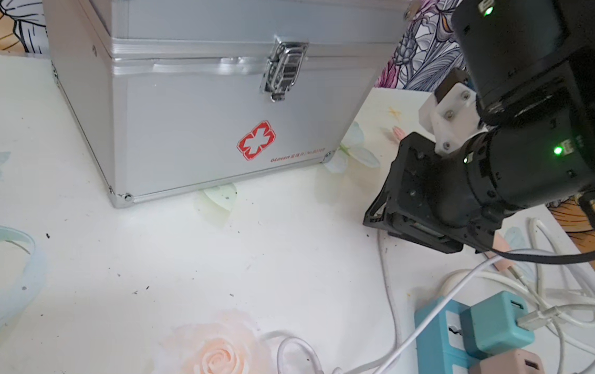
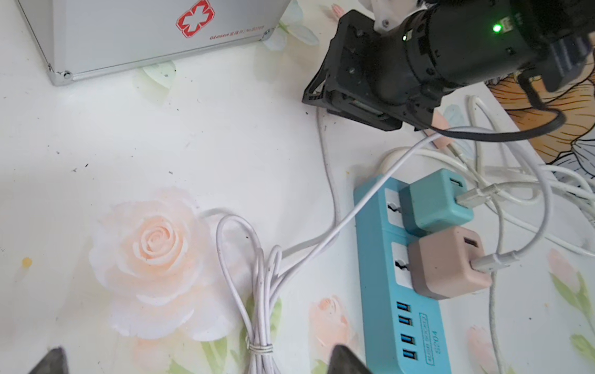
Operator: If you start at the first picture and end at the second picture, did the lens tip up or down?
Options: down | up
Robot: down
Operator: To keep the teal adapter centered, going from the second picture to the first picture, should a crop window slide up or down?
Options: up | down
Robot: down
